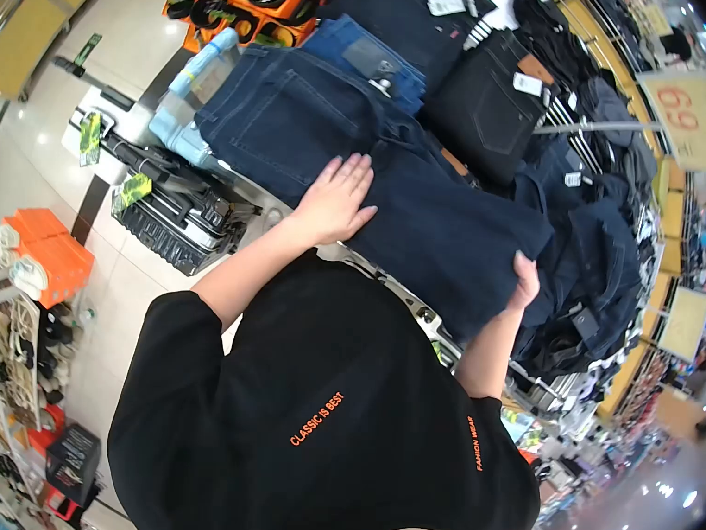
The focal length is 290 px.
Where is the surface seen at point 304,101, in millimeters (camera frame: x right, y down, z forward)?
(-71, -252, 383)

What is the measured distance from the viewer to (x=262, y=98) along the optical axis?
37.8 cm

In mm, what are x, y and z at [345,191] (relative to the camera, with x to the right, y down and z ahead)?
(-11, -117, 449)

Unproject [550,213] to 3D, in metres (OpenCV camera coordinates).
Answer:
(0.494, -0.128, 0.580)

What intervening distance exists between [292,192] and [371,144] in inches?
6.24

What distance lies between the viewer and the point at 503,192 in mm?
626

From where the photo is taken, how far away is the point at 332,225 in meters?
0.428

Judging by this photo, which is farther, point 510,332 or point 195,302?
point 510,332

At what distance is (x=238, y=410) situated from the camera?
0.546 ft

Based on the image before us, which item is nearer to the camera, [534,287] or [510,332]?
[534,287]

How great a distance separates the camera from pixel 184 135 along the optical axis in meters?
0.649

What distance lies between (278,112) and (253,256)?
0.734 feet

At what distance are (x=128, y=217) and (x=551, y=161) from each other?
4.201 feet

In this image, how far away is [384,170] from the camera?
46.0 cm

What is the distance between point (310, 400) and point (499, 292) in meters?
0.229

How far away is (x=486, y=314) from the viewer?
293 mm

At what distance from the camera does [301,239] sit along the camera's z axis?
408mm

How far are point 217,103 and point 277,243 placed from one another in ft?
0.918

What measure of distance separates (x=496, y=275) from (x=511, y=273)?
0.020 m

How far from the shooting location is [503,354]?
37.8 cm
